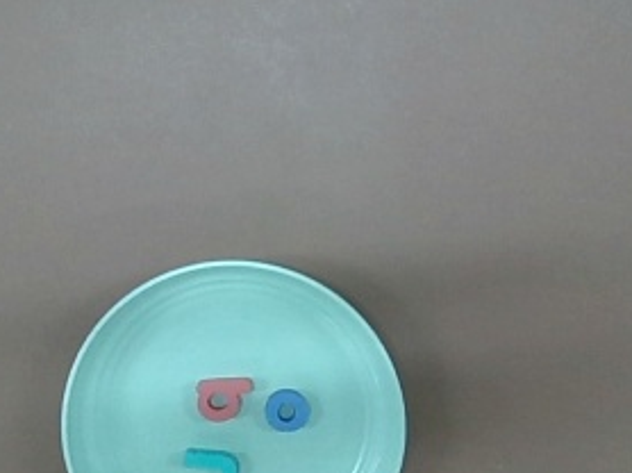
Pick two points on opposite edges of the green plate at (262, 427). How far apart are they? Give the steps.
Actual size ≈ 19.7 cm
Edge pixels: (62, 427), (403, 427)
Size in pixels = 403 - 62 = 341 px
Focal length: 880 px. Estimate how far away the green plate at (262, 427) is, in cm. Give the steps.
Distance from the camera = focal length * actual size / size in pixels = 880 * 19.7 / 341 = 50.8 cm
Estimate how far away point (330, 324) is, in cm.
51.7
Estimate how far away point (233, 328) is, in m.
0.521
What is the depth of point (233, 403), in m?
0.520
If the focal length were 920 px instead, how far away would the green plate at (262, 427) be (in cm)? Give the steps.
Distance from the camera = focal length * actual size / size in pixels = 920 * 19.7 / 341 = 53.1 cm
